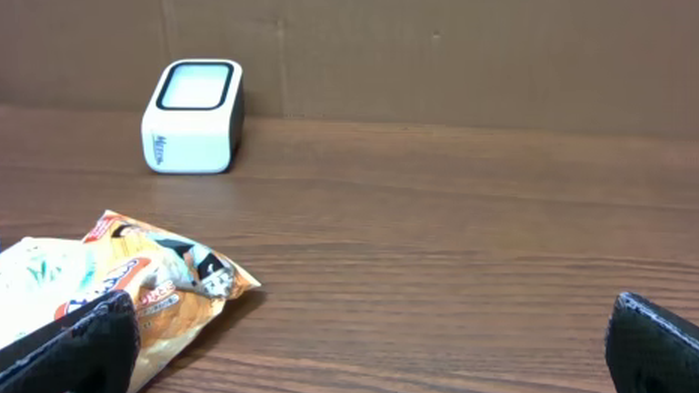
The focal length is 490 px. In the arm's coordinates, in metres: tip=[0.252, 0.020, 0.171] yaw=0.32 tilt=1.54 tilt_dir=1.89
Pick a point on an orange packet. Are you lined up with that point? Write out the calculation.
Orange packet: pixel (141, 278)
Where the gripper would land if lowered vertically: below the image
Error right in the image: about -0.129 m
Error up in the image: about 0.141 m
Image right, in the arm's axes = (cos(yaw), sin(yaw)) = (cos(0.32), sin(0.32)) = (0.949, 0.315)
Image up, in the arm's axes = (-sin(yaw), cos(yaw)) = (-0.315, 0.949)
Move = error right * image right + error up * image up = -0.129 * (0.949, 0.315) + 0.141 * (-0.315, 0.949) = (-0.167, 0.093) m
Target = tip + move = (0.252, 0.020) + (-0.167, 0.093) = (0.085, 0.113) m
Length of the move = sqrt((-0.167)^2 + 0.093^2) = 0.191 m
Lined up (within 0.02 m)? 0.191 >= 0.02, so no
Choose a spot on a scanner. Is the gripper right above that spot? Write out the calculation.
Scanner: pixel (191, 116)
Where the gripper would land if lowered vertically: below the image
Error right in the image: about -0.182 m
Error up in the image: about 0.381 m
Image right, in the arm's axes = (cos(yaw), sin(yaw)) = (cos(0.32), sin(0.32)) = (0.949, 0.315)
Image up, in the arm's axes = (-sin(yaw), cos(yaw)) = (-0.315, 0.949)
Move = error right * image right + error up * image up = -0.182 * (0.949, 0.315) + 0.381 * (-0.315, 0.949) = (-0.293, 0.304) m
Target = tip + move = (0.252, 0.020) + (-0.293, 0.304) = (-0.041, 0.324) m
Length of the move = sqrt((-0.293)^2 + 0.304^2) = 0.422 m
Lined up (within 0.02 m)? 0.422 >= 0.02, so no
